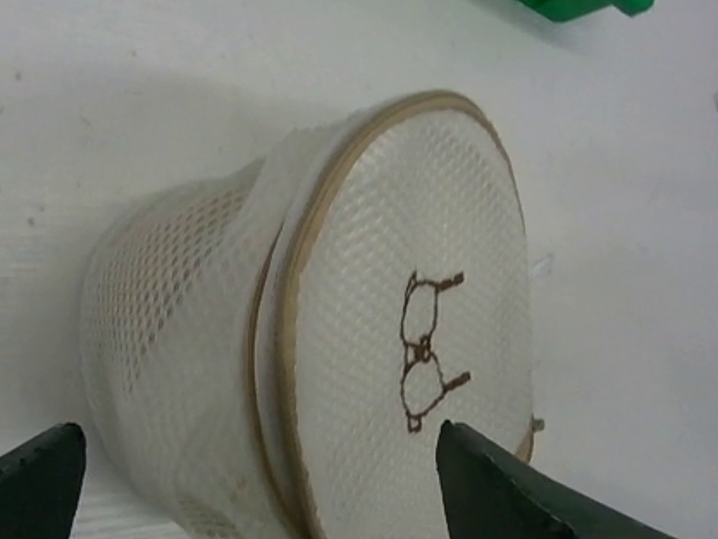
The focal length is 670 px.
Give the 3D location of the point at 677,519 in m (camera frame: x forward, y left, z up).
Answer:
(0.553, -0.261, -0.205)

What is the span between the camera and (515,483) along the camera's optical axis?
106 mm

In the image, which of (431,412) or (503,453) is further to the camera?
(431,412)

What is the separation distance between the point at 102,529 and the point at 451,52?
1.103 feet

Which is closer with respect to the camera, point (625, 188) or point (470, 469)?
point (470, 469)

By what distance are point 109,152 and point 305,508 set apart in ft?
0.602

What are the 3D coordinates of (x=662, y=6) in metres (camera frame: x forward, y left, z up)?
(0.612, -0.259, 0.225)

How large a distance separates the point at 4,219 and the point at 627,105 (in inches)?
18.90

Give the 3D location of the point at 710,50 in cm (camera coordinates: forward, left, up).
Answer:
(66.5, -32.6, 20.2)

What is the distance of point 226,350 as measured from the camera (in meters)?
0.176

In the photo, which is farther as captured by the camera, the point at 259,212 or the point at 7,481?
the point at 259,212

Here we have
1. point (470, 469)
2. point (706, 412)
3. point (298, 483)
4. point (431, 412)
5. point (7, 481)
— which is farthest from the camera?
point (706, 412)

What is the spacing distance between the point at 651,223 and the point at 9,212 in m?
0.488

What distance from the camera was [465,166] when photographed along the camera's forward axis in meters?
0.235

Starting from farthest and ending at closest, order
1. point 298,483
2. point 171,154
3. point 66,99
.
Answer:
point 171,154 → point 66,99 → point 298,483

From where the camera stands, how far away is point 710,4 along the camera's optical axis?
0.672m

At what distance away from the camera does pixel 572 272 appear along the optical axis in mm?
491

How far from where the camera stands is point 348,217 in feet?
0.615

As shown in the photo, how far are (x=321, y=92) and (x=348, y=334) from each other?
0.670ft

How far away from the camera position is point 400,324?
0.213m

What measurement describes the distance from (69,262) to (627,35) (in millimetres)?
488

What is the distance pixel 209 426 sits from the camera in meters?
0.182

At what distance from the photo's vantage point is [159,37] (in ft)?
1.002
